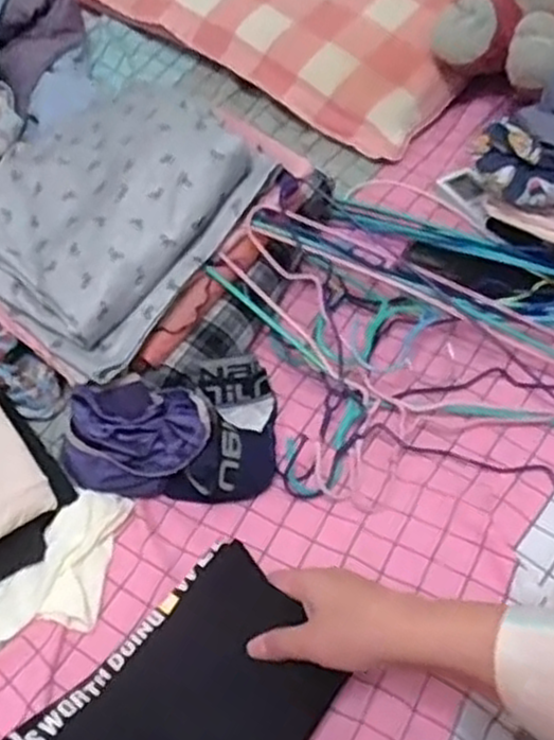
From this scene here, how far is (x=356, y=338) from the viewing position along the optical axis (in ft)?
2.73

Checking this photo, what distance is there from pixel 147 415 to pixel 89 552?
0.456 ft

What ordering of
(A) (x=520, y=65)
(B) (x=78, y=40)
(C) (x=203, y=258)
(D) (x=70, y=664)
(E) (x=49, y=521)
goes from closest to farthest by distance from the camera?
1. (D) (x=70, y=664)
2. (E) (x=49, y=521)
3. (C) (x=203, y=258)
4. (A) (x=520, y=65)
5. (B) (x=78, y=40)

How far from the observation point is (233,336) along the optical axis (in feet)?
2.56

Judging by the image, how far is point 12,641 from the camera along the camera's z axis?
2.014ft

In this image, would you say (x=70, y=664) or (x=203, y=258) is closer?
(x=70, y=664)

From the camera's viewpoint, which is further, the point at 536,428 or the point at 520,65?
the point at 520,65

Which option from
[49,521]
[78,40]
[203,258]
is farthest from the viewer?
[78,40]

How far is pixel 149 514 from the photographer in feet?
2.26

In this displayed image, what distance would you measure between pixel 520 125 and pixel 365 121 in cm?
22.4

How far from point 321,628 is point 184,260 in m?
0.37

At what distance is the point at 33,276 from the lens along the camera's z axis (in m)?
0.72

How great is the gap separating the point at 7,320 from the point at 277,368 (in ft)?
0.87

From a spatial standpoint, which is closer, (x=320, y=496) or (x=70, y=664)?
(x=70, y=664)

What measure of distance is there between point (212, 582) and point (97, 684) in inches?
4.46

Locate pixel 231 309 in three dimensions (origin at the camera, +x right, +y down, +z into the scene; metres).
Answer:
(-0.045, -0.058, 0.779)

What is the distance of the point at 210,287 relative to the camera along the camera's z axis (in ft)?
2.52

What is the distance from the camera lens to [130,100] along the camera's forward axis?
0.80 m

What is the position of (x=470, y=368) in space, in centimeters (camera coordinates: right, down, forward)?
(18.4, 0.0, 77.9)

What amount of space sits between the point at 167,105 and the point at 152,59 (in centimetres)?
42.5

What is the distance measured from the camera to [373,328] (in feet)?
2.59

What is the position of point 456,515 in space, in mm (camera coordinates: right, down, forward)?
(151, 125, 680)

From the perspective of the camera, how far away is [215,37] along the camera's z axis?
42.83 inches
